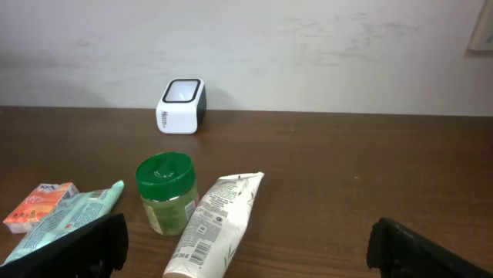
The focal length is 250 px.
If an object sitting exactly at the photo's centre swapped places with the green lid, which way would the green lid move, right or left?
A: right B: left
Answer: A
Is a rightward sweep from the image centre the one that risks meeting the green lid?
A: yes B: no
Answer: B
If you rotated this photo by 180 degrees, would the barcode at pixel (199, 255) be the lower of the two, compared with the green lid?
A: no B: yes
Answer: A
